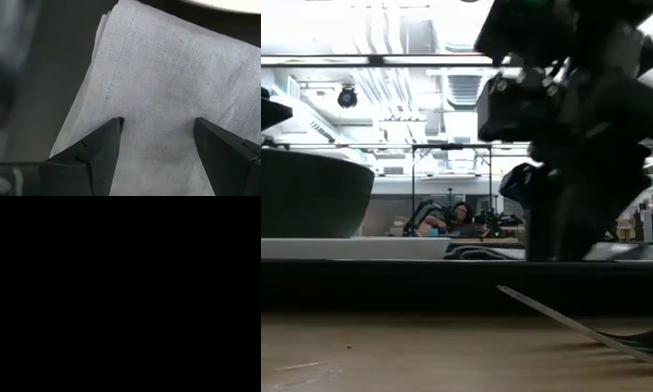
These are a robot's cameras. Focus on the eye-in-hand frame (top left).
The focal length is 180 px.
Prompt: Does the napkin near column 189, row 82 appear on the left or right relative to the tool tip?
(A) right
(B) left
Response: A

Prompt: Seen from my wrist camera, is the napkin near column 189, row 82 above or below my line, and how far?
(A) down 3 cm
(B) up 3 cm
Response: B

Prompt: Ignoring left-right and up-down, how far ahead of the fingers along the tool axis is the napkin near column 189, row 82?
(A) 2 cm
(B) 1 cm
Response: B

